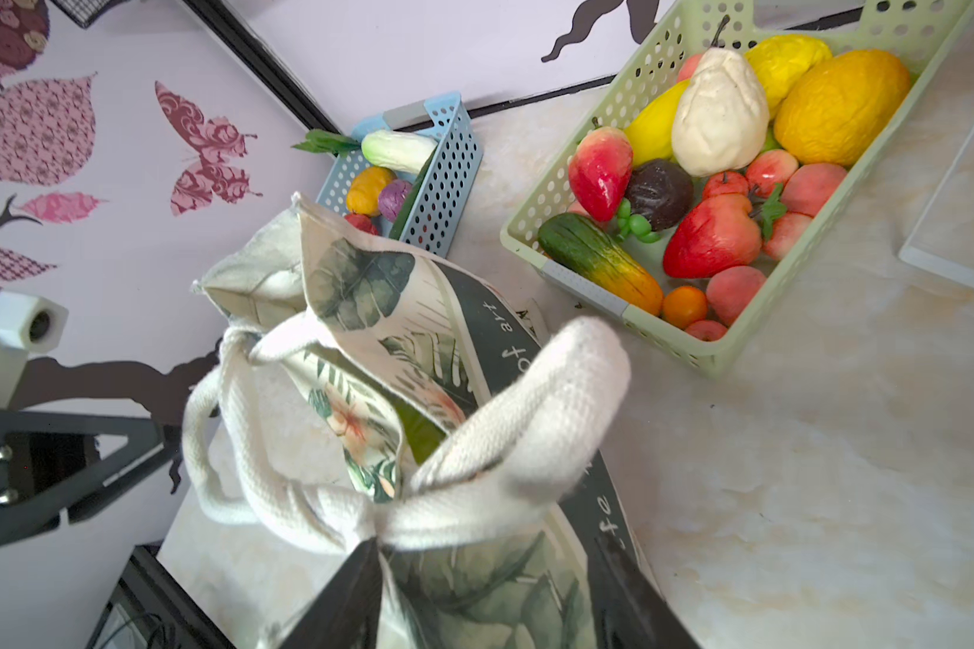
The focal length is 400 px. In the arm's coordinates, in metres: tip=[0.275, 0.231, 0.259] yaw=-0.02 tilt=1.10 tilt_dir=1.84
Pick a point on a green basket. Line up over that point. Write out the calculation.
Green basket: at (914, 28)
Where the gripper would land: (653, 579)
Gap right in the picture ≈ 0.255 m
Gap up in the picture ≈ 0.304 m
Picture right, in the arm's axes = (cos(yaw), sin(yaw)) = (cos(-0.02), sin(-0.02)) = (1.000, -0.020)
Picture up, in the arm's axes = (-sin(yaw), cos(yaw)) = (0.020, 1.000)
Move = gap right × picture right + gap up × picture up = 0.255 × (1.000, -0.020) + 0.304 × (0.020, 1.000) = (0.261, 0.299) m
Target = tip + move = (0.275, 0.231) + (0.261, 0.299) = (0.536, 0.530) m
Distance to move = √(0.261² + 0.299²) = 0.397 m
Lined up before moving (within 0.02 m)? 0.397 ≥ 0.02, so no
